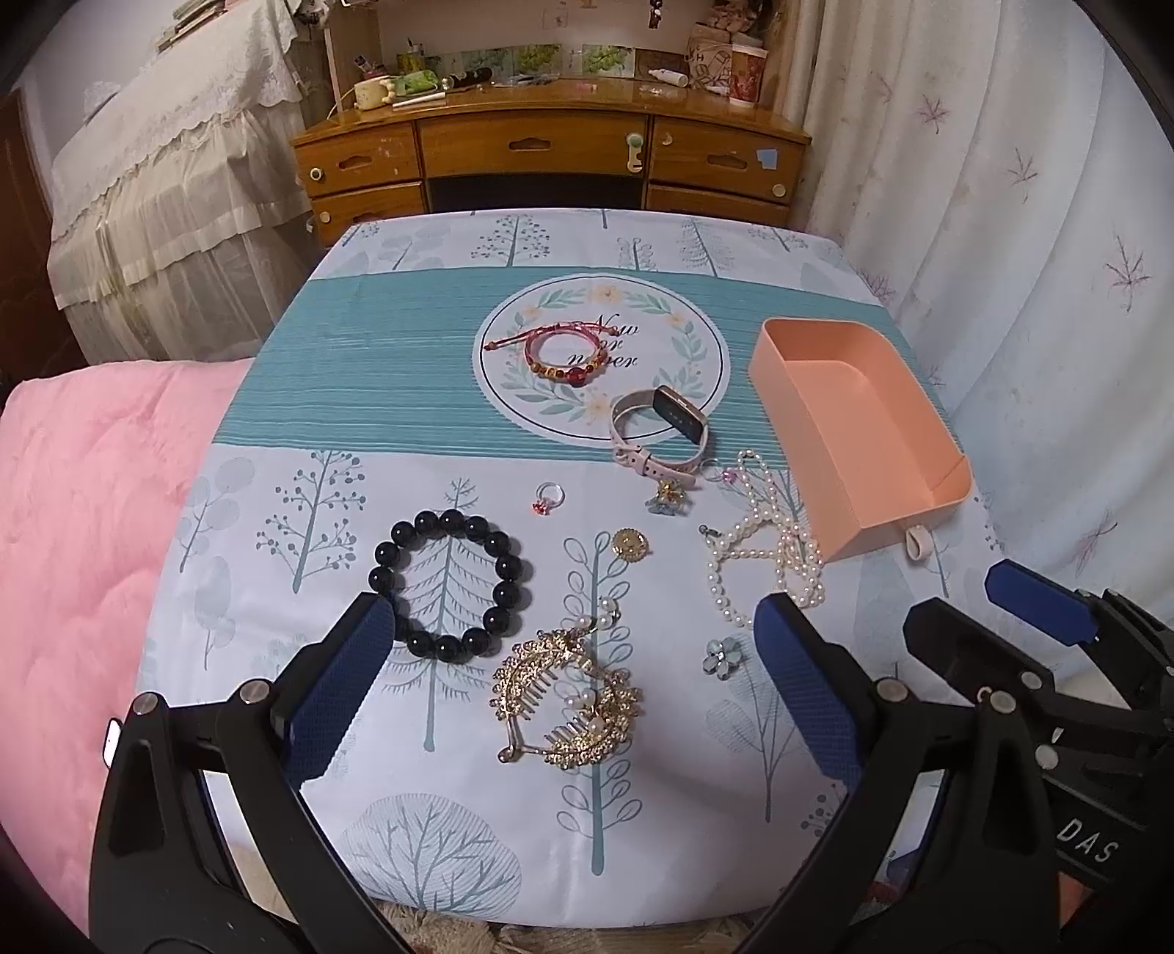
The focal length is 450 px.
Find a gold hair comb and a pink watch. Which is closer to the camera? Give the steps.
Gold hair comb: at (601, 723), depth ≈ 20.0 cm
Pink watch: at (662, 398), depth ≈ 29.9 cm
Depths: 20.0 < 29.9
Closer to the camera: gold hair comb
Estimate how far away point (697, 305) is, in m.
0.390
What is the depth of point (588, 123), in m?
0.740
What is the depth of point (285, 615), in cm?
22.7
